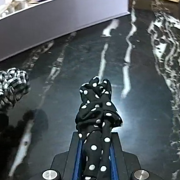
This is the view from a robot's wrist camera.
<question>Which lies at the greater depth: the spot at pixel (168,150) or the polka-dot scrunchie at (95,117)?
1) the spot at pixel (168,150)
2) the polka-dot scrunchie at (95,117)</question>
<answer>1</answer>
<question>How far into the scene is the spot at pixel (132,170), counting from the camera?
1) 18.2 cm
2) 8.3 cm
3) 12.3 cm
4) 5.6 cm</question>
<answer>2</answer>
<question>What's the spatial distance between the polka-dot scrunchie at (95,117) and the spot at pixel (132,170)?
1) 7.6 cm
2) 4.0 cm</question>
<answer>2</answer>
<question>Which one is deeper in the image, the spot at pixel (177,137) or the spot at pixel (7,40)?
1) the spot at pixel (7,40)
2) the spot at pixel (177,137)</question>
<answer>1</answer>
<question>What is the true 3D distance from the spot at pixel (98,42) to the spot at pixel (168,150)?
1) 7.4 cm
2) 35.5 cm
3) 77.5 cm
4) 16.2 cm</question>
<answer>4</answer>
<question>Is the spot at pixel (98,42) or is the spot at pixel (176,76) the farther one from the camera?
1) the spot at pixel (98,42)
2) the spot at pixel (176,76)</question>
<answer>1</answer>
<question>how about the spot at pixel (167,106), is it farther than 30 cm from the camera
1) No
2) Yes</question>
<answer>1</answer>
